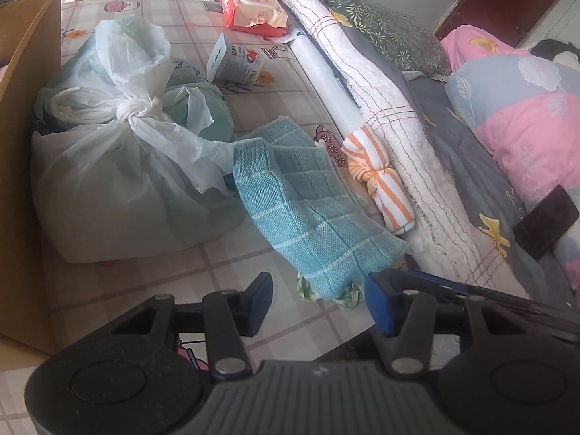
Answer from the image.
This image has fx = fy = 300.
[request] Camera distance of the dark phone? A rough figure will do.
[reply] 42 centimetres
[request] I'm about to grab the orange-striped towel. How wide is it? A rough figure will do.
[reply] 4 centimetres
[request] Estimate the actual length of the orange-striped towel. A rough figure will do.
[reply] 13 centimetres
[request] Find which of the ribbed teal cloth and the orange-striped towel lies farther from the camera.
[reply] the orange-striped towel
